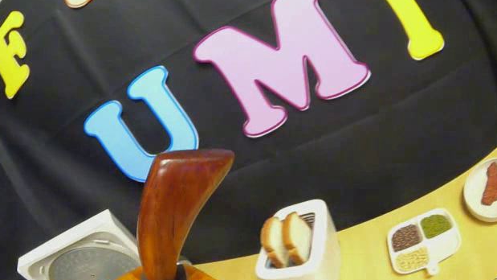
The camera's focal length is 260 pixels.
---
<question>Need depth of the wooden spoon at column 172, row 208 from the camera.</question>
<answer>9.2 cm</answer>
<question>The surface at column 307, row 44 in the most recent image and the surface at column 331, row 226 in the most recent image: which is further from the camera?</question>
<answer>the surface at column 307, row 44 in the most recent image</answer>
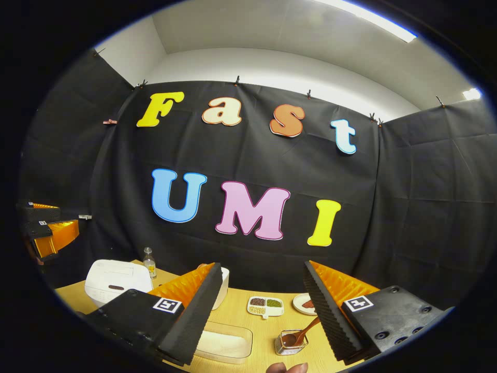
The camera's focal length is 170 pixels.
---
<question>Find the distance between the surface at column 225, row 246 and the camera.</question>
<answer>83.5 cm</answer>
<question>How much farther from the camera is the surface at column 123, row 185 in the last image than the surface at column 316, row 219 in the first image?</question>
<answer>26.9 cm</answer>
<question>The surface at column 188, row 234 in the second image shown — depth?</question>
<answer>83.8 cm</answer>
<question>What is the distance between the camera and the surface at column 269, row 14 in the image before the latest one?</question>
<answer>57.1 cm</answer>
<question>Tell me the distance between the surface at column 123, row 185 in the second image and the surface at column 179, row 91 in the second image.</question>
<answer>75.7 cm</answer>
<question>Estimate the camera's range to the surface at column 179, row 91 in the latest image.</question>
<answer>86.6 cm</answer>
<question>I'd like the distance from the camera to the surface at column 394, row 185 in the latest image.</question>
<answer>75.7 cm</answer>
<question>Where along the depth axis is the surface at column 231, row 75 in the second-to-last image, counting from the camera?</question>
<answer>62.8 cm</answer>
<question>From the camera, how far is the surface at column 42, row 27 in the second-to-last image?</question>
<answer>56.9 cm</answer>
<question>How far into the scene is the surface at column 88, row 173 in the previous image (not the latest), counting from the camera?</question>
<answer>68.4 cm</answer>
